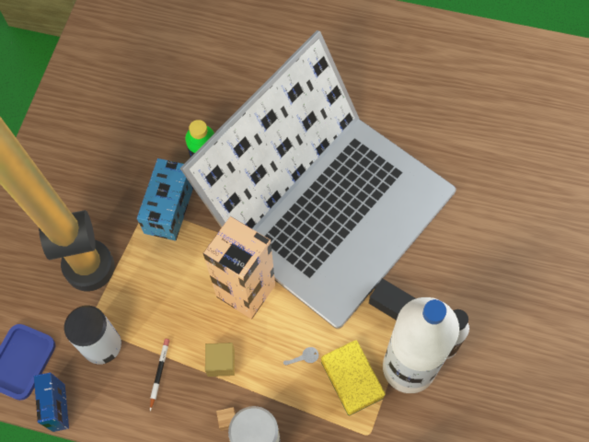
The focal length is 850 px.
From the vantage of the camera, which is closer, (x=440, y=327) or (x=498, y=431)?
(x=440, y=327)

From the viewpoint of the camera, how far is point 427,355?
1166mm

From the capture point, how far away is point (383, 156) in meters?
1.542

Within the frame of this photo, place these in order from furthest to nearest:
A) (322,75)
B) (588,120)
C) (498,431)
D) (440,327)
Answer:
(588,120), (322,75), (498,431), (440,327)

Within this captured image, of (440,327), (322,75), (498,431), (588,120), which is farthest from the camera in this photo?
(588,120)

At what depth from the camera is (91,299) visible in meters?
1.455

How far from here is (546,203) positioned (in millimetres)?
1514

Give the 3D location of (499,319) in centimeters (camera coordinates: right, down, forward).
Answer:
(34.6, 16.7, 143.0)

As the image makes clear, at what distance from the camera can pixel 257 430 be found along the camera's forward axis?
1.254 m

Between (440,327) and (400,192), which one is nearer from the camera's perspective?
(440,327)

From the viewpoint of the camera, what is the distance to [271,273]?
1387 mm

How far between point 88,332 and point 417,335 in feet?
1.667

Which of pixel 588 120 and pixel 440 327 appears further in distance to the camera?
pixel 588 120

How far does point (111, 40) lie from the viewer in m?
1.668

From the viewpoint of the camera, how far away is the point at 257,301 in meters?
1.400

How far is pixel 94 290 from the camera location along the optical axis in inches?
57.53

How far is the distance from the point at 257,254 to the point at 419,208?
37.4 centimetres

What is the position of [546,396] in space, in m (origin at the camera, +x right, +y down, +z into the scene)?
(0.410, 0.286, 1.378)

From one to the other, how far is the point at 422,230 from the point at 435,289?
0.353 feet

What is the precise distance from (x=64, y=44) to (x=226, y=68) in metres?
0.326

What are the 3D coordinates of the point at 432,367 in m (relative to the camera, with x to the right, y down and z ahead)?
(0.200, 0.213, 1.228)

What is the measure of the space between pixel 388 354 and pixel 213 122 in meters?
0.571

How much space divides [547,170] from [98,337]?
2.767 ft
